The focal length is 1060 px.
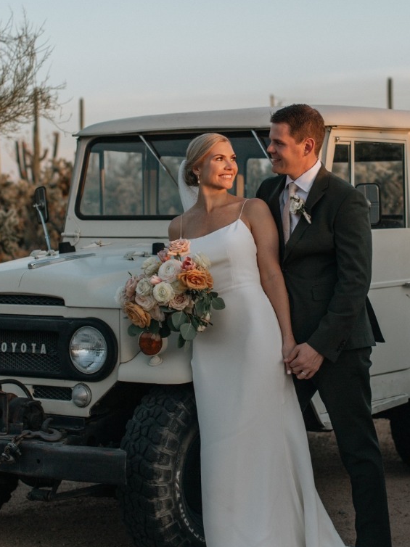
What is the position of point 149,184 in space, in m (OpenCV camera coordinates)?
(-0.31, -0.50, 5.94)

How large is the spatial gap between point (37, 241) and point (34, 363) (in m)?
14.3

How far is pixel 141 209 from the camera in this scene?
5960 millimetres

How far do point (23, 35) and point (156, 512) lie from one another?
10824mm

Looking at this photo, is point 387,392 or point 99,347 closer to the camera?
point 99,347

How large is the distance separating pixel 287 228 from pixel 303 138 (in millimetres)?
399

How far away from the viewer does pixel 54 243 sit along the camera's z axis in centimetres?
1677

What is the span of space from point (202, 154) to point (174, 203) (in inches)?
49.7

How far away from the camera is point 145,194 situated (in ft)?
19.5

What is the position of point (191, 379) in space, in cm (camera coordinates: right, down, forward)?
(-6, 45, 450)

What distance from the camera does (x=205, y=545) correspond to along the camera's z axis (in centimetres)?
456

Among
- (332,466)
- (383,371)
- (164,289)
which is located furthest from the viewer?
(332,466)

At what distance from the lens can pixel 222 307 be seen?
438cm

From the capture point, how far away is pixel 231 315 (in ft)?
14.7

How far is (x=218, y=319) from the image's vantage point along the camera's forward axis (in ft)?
14.7

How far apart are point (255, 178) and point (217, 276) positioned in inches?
49.6

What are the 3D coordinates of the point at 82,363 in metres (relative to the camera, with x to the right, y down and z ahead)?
(-0.53, 0.39, 4.59)

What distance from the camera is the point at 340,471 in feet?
22.2

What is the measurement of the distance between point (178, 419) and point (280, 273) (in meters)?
0.75

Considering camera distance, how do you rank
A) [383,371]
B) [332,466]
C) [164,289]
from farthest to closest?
1. [332,466]
2. [383,371]
3. [164,289]

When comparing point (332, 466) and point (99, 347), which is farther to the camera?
point (332, 466)

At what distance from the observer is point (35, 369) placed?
472cm

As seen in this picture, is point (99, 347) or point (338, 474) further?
point (338, 474)
